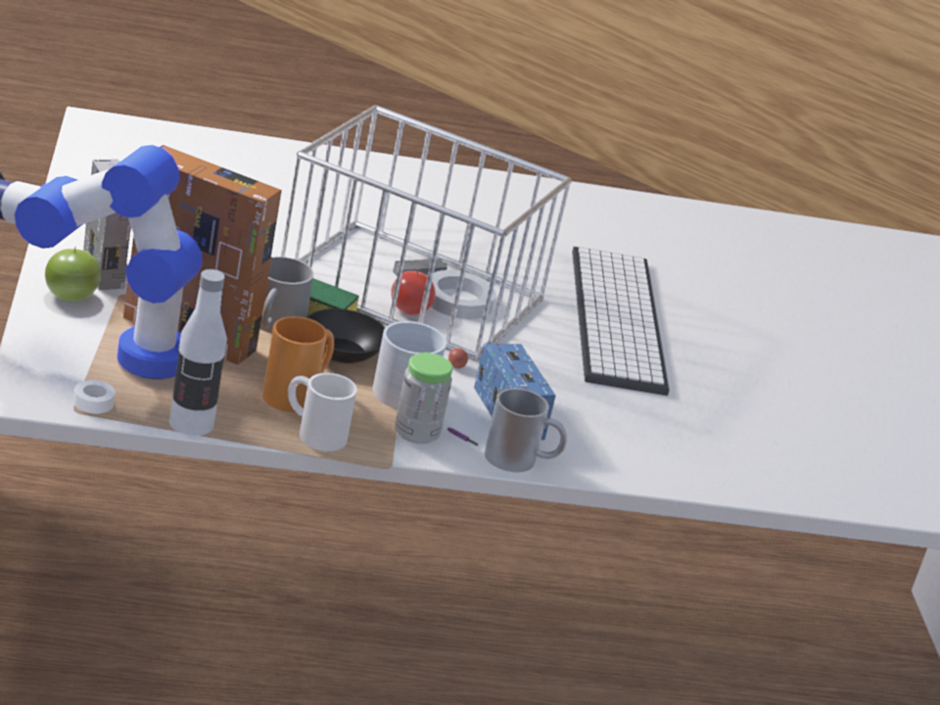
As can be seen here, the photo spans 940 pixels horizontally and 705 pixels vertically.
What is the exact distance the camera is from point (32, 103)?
537.9 centimetres

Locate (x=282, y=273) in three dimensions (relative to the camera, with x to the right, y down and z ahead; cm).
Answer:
(-28.2, -11.9, 294.1)

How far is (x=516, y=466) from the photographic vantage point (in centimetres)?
269.9

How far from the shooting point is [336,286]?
3.00 m

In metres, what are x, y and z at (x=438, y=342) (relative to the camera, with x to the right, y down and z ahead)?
(-0.046, -0.015, 2.808)

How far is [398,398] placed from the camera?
109.31 inches

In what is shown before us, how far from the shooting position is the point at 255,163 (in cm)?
339.5

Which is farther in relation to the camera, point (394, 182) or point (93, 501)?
point (93, 501)

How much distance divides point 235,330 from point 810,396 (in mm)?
913

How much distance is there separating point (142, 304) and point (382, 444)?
1.259ft

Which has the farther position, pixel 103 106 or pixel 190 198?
pixel 103 106

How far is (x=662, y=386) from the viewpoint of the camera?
2963 millimetres

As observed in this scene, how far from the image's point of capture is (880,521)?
2776mm

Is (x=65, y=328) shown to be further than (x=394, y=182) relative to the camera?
No

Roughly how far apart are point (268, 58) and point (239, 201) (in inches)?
132.76

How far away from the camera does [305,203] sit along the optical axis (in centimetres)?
302.8

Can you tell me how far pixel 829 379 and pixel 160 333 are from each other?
108.3 centimetres
